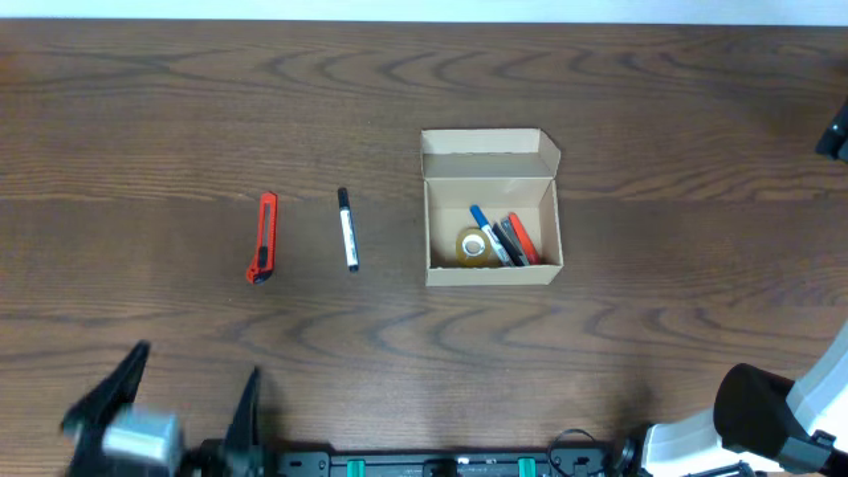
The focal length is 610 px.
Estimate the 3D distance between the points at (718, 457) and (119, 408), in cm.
52.0
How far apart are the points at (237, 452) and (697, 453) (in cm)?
42.1
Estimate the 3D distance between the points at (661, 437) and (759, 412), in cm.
24.0
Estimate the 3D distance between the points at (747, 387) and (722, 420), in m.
0.041
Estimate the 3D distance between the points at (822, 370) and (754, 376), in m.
0.055
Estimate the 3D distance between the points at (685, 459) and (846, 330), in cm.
24.2
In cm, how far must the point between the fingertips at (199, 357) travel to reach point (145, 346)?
4.4
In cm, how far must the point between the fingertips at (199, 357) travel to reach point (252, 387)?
5.3
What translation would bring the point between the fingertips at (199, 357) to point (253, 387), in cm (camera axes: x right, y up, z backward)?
4.7, -2.1, 1.3
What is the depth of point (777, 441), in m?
0.410
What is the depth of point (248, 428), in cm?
45.1
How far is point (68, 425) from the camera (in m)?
0.427
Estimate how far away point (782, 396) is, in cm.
46.5
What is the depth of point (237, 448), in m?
0.439
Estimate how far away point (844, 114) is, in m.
0.535
